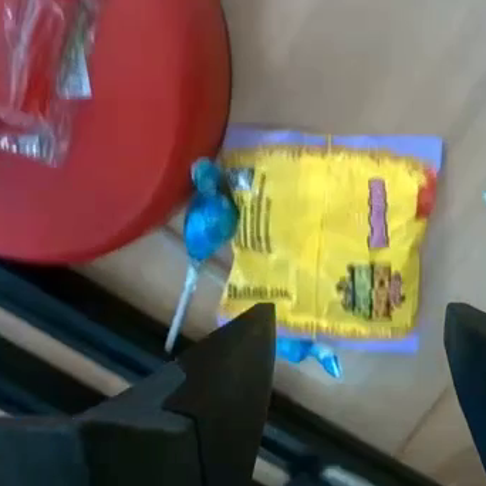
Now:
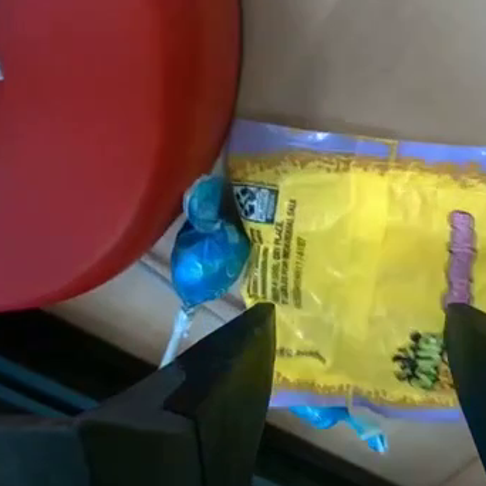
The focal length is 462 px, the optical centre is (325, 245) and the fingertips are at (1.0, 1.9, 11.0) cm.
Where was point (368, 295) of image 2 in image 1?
[316, 240]
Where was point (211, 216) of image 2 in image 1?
[210, 185]
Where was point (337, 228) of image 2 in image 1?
[293, 192]
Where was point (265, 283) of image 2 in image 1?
[246, 233]
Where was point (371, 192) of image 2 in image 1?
[315, 167]
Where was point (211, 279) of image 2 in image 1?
[211, 232]
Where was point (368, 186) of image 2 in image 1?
[313, 164]
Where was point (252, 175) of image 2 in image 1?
[238, 161]
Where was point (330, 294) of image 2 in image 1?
[290, 240]
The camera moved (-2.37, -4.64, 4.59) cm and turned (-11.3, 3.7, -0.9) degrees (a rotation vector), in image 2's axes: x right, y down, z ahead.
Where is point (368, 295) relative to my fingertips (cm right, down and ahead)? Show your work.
Match in image 1: (316, 240)
Lens distortion: small
Corrected for the turn = (316, 240) rotated by (11.3, -3.7, 0.9) degrees = (286, 147)
Shift in y = 147 - 295 = -148 px
Pixels from centre = 147 - 245 = -98 px
Depth = (focal length × move down - pixels from centre × move ahead) / shift = (462 × (-4.64) - (-98) × 4.59) / (-148) = (-2143.68 - (-449.82)) / (-148) = -1693.86 / (-148) = 11.4 cm
Right of the camera = (x - centre x) × depth / focal length = (368 - 325) × 11.4 / 462 = 1.1 cm
Down from the camera = (y - centre y) × depth / focal length = (295 - 245) × 11.4 / 462 = 1.2 cm
Offset = (right, down, depth) - fingertips = (1.1, 1.2, 11.4) - (1.0, 1.9, 11.0) = (0.1, -0.7, 0.4) cm
Between the fingers? maybe
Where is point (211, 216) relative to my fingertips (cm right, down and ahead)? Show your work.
Match in image 1: (210, 185)
Lens distortion: small
Corrected for the turn = (210, 185) rotated by (11.3, -3.7, 0.9) degrees = (173, 84)
Shift in y = 84 - 216 = -132 px
Pixels from centre = 84 - 245 = -161 px
Depth = (focal length × move down - pixels from centre × move ahead) / shift = (462 × (-4.64) - (-161) × 4.59) / (-132) = (-2143.68 - (-738.99)) / (-132) = -1404.69 / (-132) = 10.6 cm
Right of the camera = (x - centre x) × depth / focal length = (211 - 325) × 10.6 / 462 = -2.6 cm
Down from the camera = (y - centre y) × depth / focal length = (216 - 245) × 10.6 / 462 = -0.7 cm
Offset = (right, down, depth) - fingertips = (-2.6, -0.7, 10.6) - (1.0, 1.9, 11.0) = (-3.6, -2.6, -0.4) cm
Between the fingers? no
